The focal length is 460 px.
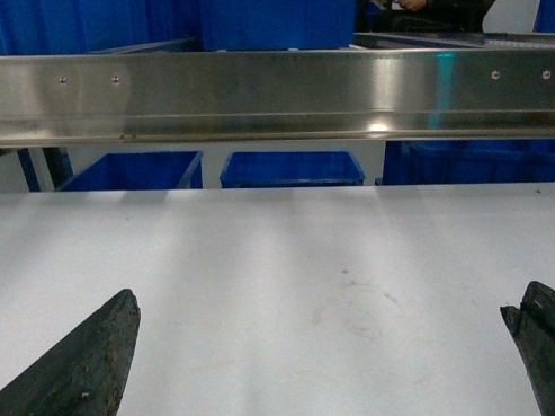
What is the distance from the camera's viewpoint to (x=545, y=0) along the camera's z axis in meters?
1.20

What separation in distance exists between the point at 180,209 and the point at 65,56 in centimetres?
20.4

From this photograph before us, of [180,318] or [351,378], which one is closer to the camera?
[351,378]

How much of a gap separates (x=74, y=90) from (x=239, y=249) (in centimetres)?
24.5

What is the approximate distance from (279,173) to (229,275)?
107.4 centimetres

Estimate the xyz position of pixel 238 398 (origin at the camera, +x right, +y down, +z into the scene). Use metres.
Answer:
(-0.028, 0.135, 0.326)

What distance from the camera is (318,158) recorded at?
1.50m

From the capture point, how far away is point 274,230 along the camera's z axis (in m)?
0.51

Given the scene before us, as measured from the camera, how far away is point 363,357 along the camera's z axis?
35.4cm

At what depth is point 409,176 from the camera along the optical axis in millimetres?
922

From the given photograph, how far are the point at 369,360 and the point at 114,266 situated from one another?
0.27 metres

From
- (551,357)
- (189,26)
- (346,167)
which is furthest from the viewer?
(346,167)

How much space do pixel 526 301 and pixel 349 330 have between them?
0.29 metres

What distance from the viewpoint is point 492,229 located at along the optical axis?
1.658ft

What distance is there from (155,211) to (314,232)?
19.3 cm

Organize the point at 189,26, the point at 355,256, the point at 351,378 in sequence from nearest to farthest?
the point at 351,378, the point at 355,256, the point at 189,26

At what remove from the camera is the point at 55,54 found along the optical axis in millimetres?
528

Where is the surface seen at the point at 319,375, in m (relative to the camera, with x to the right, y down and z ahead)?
(0.031, 0.125, 0.340)

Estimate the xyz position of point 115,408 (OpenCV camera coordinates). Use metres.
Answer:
(-0.031, 0.039, 0.090)

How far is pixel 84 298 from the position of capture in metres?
0.42

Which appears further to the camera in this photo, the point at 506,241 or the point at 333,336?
the point at 506,241

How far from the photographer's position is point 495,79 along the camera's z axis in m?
0.49

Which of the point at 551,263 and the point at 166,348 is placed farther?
the point at 551,263
